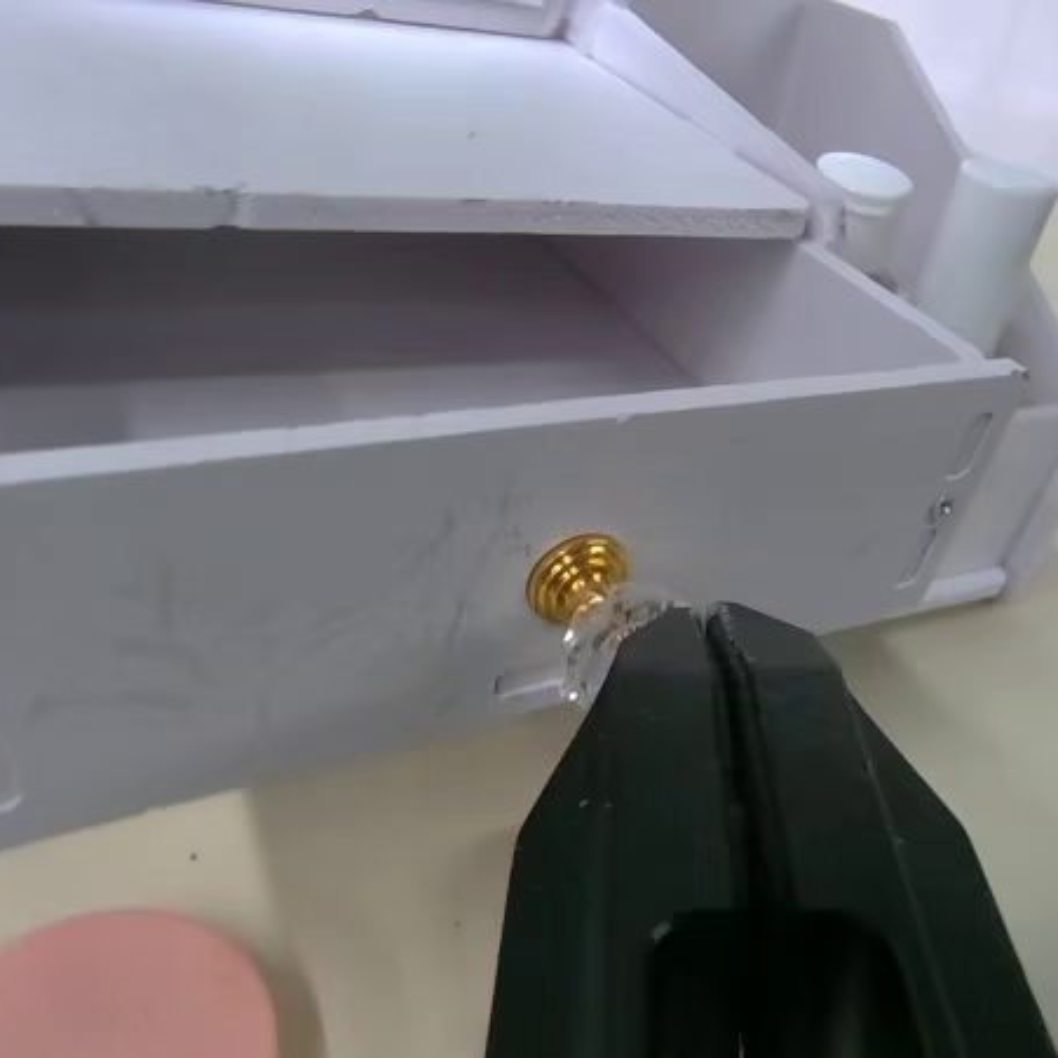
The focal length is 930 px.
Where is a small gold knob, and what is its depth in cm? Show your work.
Pixel: (578, 575)
Opposite edges: (532, 608), (619, 540)
Size in the image = sqrt((619 - 532)^2 + (608 - 540)^2) = 110 px
Actual size ≈ 1.3 cm
Depth = focal length * actual size / size in the image = 930 * 1.3 / 110 = 11.0 cm
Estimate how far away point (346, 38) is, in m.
0.206
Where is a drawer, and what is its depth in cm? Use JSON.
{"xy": [407, 599], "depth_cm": 10.5}
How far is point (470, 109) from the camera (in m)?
0.179
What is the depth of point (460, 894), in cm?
17.5
